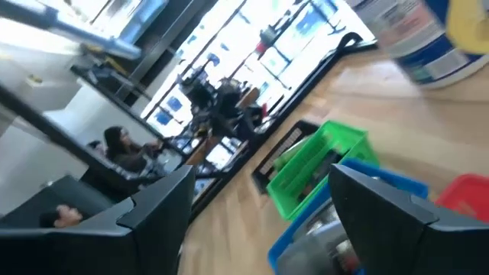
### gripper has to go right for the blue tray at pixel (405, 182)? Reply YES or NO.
YES

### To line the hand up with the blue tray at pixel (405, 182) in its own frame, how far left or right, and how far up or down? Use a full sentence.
To line the gripper up with the blue tray at pixel (405, 182) in its own frame, it should move 5.2in to the right and 2.2in down.

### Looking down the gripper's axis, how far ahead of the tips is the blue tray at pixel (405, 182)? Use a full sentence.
The fingertips would draw level with the blue tray at pixel (405, 182) after a forward move of 3.7in.

